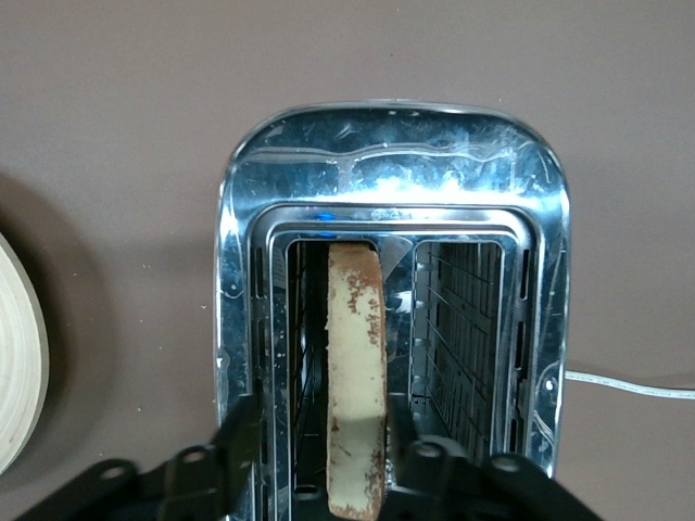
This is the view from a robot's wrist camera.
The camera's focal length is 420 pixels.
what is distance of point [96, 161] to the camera ~340 mm
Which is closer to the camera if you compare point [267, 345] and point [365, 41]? point [267, 345]
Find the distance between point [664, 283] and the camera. ~358 mm
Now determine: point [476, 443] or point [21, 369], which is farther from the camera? point [21, 369]
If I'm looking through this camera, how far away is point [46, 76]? ~331 mm
